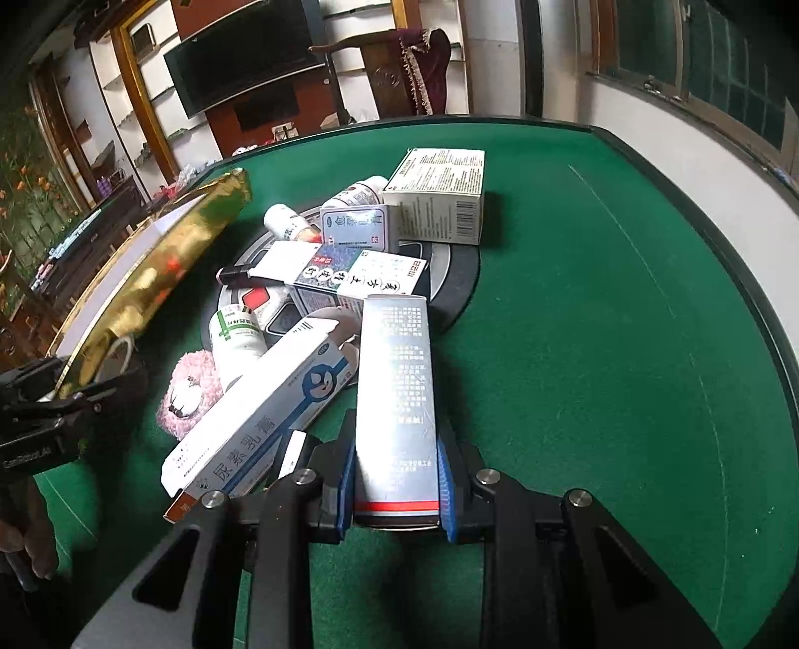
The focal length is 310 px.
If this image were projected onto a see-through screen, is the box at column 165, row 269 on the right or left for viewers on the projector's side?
left
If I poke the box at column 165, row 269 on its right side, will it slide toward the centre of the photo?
no
